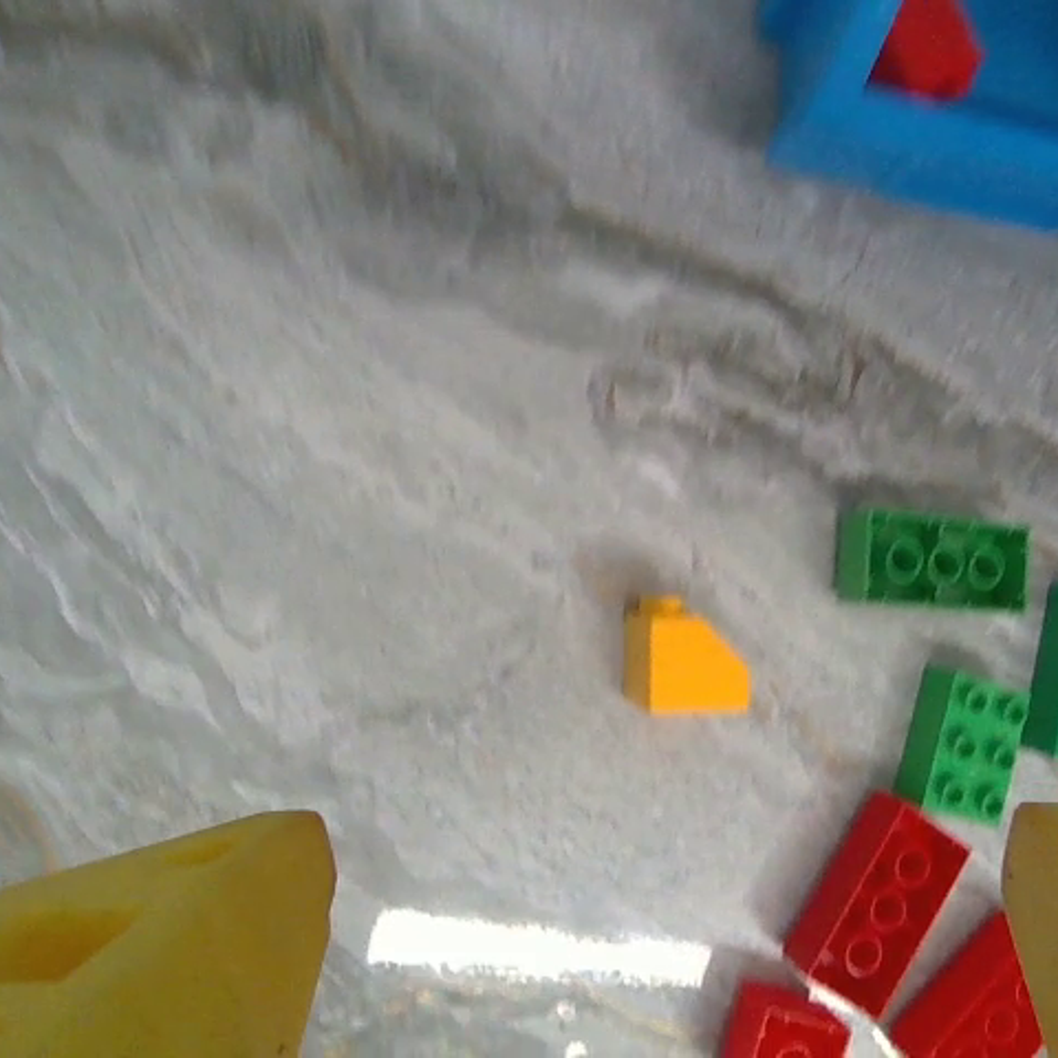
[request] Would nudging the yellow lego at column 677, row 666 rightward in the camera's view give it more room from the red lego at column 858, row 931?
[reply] no
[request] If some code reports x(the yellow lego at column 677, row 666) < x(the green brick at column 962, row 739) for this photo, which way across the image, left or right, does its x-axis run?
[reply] right
